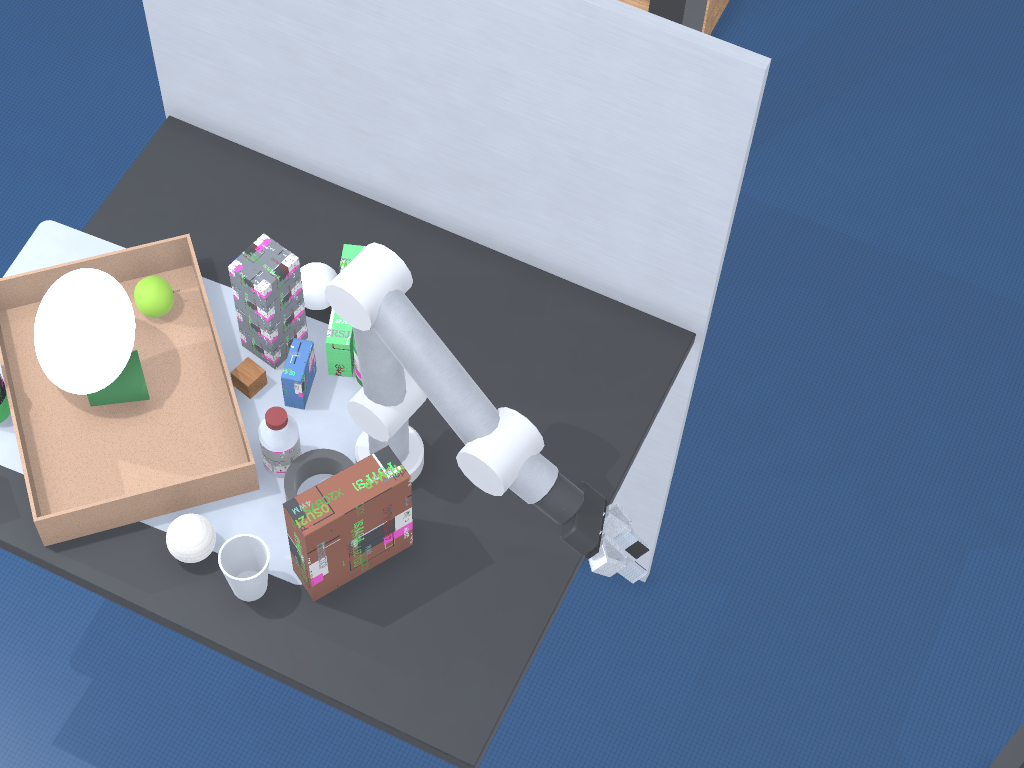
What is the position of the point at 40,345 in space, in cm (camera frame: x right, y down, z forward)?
(-66.5, -5.4, 253.6)

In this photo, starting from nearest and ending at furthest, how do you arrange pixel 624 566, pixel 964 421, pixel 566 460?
pixel 624 566, pixel 566 460, pixel 964 421

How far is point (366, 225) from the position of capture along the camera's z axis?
2.744 metres

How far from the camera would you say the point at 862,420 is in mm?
3615

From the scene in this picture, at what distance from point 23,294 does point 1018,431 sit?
2007 mm

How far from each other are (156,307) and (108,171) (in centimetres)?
136.3

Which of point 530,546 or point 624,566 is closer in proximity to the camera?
point 624,566

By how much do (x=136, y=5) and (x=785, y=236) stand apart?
1.569m

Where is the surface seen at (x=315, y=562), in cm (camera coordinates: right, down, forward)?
(-25.4, 23.1, 232.6)

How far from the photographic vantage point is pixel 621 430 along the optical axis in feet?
8.445

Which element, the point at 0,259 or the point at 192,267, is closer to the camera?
the point at 192,267

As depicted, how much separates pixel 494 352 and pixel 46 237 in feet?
2.304

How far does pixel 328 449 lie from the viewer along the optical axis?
2.486m

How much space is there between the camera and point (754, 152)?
3958 millimetres

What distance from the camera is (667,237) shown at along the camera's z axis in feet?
8.250

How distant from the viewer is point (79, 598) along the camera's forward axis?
3.356 m

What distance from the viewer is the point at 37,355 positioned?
8.316ft
